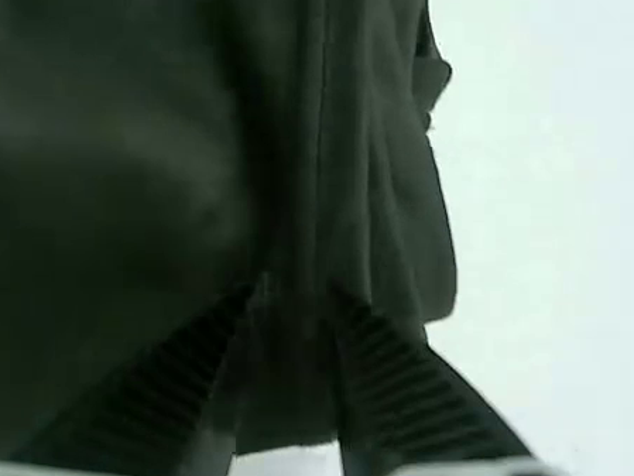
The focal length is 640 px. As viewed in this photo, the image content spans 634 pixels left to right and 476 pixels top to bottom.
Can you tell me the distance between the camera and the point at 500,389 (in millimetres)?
238

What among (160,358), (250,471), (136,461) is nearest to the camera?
(136,461)

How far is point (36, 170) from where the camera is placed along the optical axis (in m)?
0.153

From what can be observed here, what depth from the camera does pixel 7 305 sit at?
15.5 centimetres

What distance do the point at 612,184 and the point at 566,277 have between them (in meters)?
0.042

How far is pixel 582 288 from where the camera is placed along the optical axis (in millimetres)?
248

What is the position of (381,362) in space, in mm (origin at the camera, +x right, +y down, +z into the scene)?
(11, 21, 109)

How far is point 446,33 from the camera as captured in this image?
0.807ft

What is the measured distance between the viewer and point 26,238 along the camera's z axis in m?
0.155

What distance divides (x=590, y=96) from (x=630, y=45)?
30mm

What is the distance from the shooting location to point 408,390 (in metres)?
0.102

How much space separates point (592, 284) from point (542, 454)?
0.212 feet

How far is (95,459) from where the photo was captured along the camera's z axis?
8.4 cm

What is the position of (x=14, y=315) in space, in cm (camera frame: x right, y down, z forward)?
(-7.3, 1.9, 15.6)

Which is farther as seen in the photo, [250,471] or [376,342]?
[250,471]

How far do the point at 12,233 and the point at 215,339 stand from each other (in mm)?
73

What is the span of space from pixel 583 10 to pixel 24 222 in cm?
22.5

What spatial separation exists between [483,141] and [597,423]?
0.364 feet

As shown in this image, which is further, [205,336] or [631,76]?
[631,76]

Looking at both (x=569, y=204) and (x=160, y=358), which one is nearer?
(x=160, y=358)

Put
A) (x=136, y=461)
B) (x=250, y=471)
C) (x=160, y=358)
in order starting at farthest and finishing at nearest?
(x=250, y=471) → (x=160, y=358) → (x=136, y=461)

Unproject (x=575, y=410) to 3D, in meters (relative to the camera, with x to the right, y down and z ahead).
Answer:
(0.094, 0.062, 0.243)

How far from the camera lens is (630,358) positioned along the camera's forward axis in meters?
0.249
